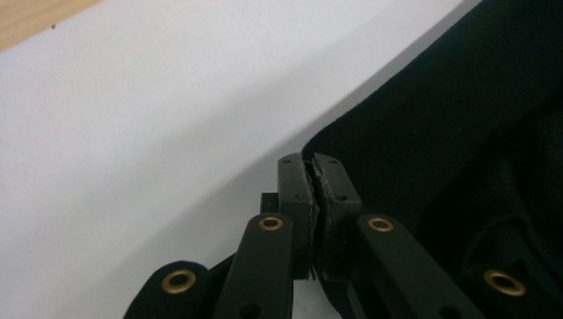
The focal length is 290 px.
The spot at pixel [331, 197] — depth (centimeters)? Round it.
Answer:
8 cm
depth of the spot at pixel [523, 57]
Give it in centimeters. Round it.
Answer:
20 cm
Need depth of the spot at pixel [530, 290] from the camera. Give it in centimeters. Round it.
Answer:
5 cm
